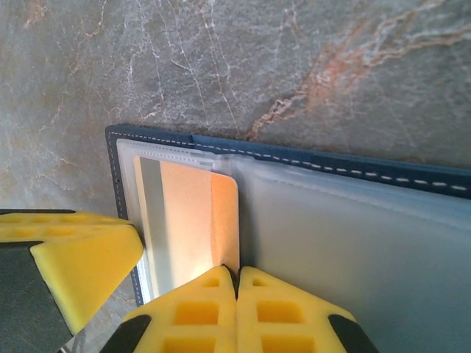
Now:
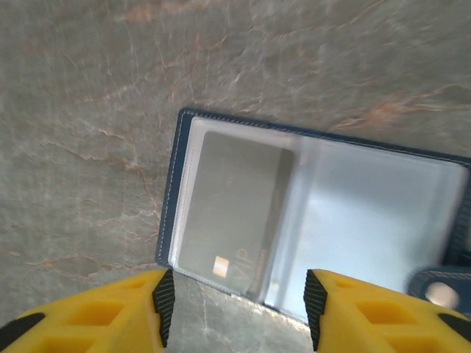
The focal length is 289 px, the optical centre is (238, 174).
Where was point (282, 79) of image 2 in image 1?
[174, 52]
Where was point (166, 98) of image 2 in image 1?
[87, 113]
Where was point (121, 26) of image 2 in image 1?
[30, 34]
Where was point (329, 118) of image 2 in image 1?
[250, 106]
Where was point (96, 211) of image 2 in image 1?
hidden
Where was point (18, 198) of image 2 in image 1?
hidden
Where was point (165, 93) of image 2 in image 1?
[84, 107]
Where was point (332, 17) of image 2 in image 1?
out of view
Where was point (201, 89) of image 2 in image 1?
[107, 94]
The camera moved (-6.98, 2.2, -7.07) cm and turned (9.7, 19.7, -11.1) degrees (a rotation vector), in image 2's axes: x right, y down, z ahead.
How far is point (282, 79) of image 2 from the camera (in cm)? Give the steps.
Match in image 1: (174, 52)
Lens distortion: small
Corrected for the turn = (174, 52) rotated by (-9.7, -19.7, 11.1) degrees = (88, 74)
Disparity in x = 88 - 282 = -194 px
Pixels from centre = 88 - 238 = -150 px
Depth = (focal length * move right - pixels from centre * move ahead) / disparity = (289 * (-6.98) - (-150) * (-7.07)) / (-194) = (-2017.22 - 1060.5) / (-194) = -3077.72 / (-194) = 15.9 cm
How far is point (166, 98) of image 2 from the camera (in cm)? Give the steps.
Match in image 1: (87, 113)
Lens distortion: small
Corrected for the turn = (87, 113) rotated by (-9.7, -19.7, 11.1) degrees = (-49, 107)
Disparity in x = -49 - 166 = -215 px
Pixels from centre = -49 - 238 = -287 px
Depth = (focal length * move right - pixels from centre * move ahead) / disparity = (289 * (-6.98) - (-287) * (-7.07)) / (-215) = (-2017.22 - 2029.09) / (-215) = -4046.31 / (-215) = 18.8 cm
